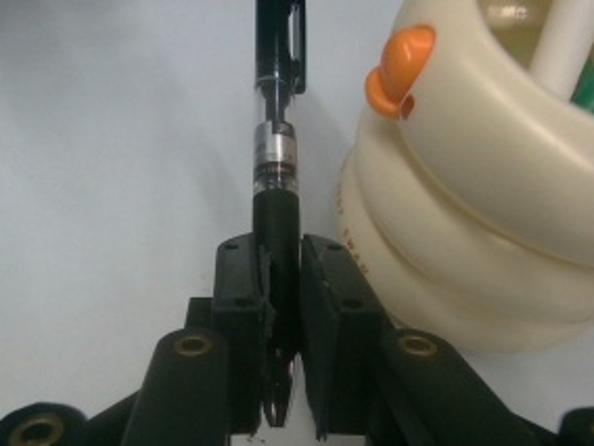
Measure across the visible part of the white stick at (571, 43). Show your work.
Real size ≈ 1.2 cm
Edges: (543, 32), (589, 51)
Size in the image = √((589 - 543)² + (51 - 32)²) = 50 px
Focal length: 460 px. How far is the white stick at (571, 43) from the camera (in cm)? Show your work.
Distance = focal length × real size / size in the image = 460 × 1.2 / 50 = 11.0 cm
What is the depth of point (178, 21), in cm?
24.7
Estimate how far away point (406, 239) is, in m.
0.128
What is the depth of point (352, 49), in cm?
23.8
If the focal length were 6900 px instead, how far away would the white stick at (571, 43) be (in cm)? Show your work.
Distance = focal length × real size / size in the image = 6900 × 1.2 / 50 = 165.6 cm
